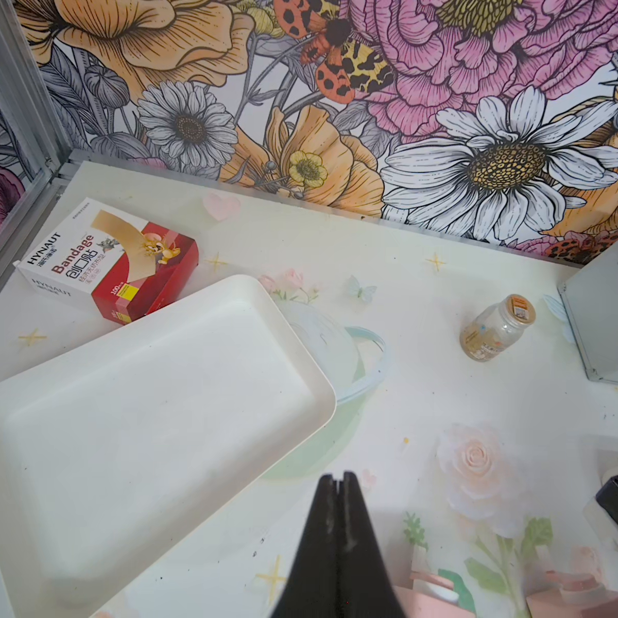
> With the gripper at the image centre, which of its sides is more likely to bump the jar, right or left?
Options: right | left
right
> To centre the jar in the frame, would a right or left pan of the camera help?
Options: left | right
right
> Placing a thin print of this photo face up on a lightbox and looking down, which side would the bandage box near (113, 264) appear on: left or right?
Options: left | right
left
